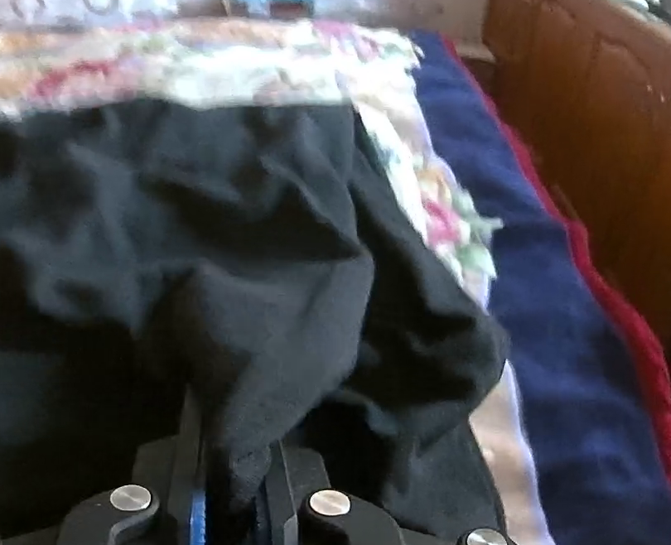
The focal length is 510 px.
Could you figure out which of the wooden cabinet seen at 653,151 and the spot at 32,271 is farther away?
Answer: the wooden cabinet seen at 653,151
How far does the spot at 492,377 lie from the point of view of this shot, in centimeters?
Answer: 16 cm
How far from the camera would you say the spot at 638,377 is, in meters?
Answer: 0.50 m
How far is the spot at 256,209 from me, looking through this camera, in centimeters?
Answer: 19 cm
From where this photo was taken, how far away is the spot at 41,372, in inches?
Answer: 5 in
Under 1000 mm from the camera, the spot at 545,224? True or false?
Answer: true
